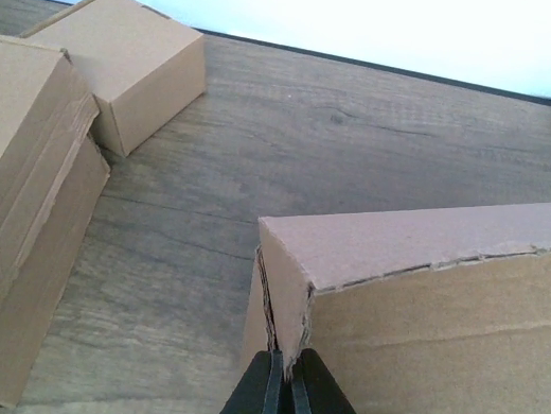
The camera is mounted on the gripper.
- What's the range from the camera to the surface at x=503, y=107? [centimeters] Spell it out.
- Forty-six centimetres
- is the surface at x=429, y=80 further away than 30 centimetres from cam
Return a boolean.
- True
- How far is the surface at x=342, y=70 beyond the surface at x=45, y=97 as seen from the camera? [centimeters] Spell it out.
- Twenty-one centimetres
- Is the surface at x=101, y=81 or is the surface at x=360, y=155 the farther one from the camera?
- The surface at x=360, y=155
- the depth at the surface at x=99, y=65? [centimeters] Spell it out.
- Thirty-three centimetres
- what's the real distance the surface at x=360, y=155 to the surface at x=101, y=81
[centimeters] Spell it out.
- Twenty-three centimetres
